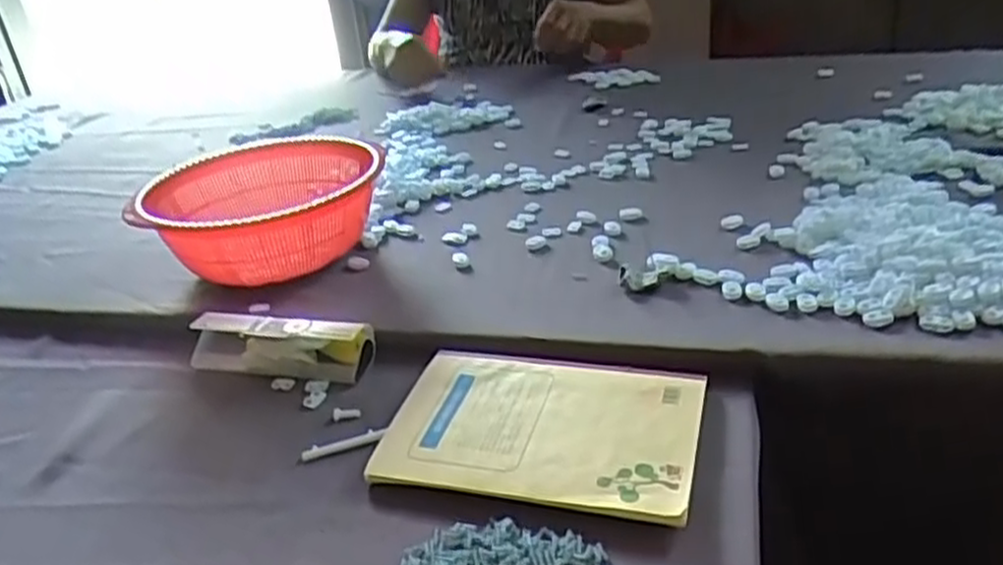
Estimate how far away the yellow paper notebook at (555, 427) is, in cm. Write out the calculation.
Edges: (397, 410), (698, 451)
Real size ≈ 20.7 cm
Apparent size = √((698 − 397)² + (451 − 410)²) = 304 px
Focal length ≈ 790 px
Distance = focal length × real size ÷ apparent size = 790 × 20.7 ÷ 304 = 53.8 cm
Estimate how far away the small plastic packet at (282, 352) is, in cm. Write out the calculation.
Edges: (196, 343), (374, 356)
Real size ≈ 14.7 cm
Apparent size = √((374 − 196)² + (356 − 343)²) = 178 px
Distance = focal length × real size ÷ apparent size = 790 × 14.7 ÷ 178 = 65.2 cm
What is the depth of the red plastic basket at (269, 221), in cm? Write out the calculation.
Edges: (123, 221), (384, 152)
Real size ≈ 26.7 cm
Apparent size = √((384 − 123)² + (221 − 152)²) = 270 px
Distance = focal length × real size ÷ apparent size = 790 × 26.7 ÷ 270 = 78.1 cm
